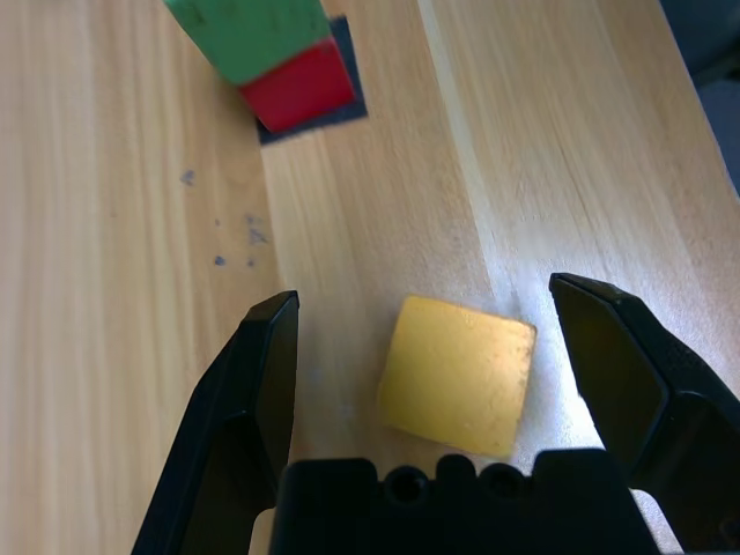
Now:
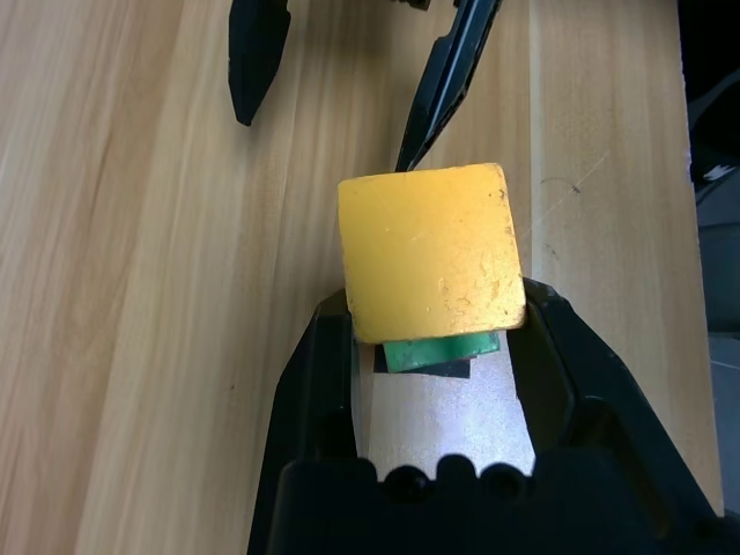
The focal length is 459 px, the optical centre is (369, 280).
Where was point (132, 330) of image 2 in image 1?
[27, 191]
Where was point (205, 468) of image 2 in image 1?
[128, 303]
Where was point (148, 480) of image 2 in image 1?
[73, 333]
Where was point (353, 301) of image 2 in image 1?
moved
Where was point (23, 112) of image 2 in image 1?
out of view
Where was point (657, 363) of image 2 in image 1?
[620, 25]
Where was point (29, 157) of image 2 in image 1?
out of view
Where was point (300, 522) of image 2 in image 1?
on the gripper
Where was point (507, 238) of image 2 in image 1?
moved
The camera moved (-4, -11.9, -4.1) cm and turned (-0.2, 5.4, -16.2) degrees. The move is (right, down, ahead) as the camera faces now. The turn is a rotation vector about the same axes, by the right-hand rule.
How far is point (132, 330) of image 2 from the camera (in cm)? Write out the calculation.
In image 1: (27, 191)
Lens distortion: small
Corrected for the turn = (27, 191) rotated by (0.2, -5.4, 16.2) degrees = (-2, 77)
Parallax in y = 77 - 330 = -253 px
Pixels from centre = 77 - 280 = -203 px
Depth = (focal length × move down - pixels from centre × move ahead) / parallax = (459 × (-11.9) - (-203) × (-4.1)) / (-253) = (-5462.1 - 832.3) / (-253) = -6294.4 / (-253) = 24.9 cm
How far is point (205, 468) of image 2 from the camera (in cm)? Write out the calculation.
In image 1: (128, 303)
Lens distortion: small
Corrected for the turn = (128, 303) rotated by (0.2, -5.4, 16.2) degrees = (74, 224)
Parallax in y = 224 - 468 = -244 px
Pixels from centre = 224 - 280 = -56 px
Depth = (focal length × move down - pixels from centre × move ahead) / parallax = (459 × (-11.9) - (-56) × (-4.1)) / (-244) = (-5462.1 - 229.6) / (-244) = -5691.7 / (-244) = 23.3 cm
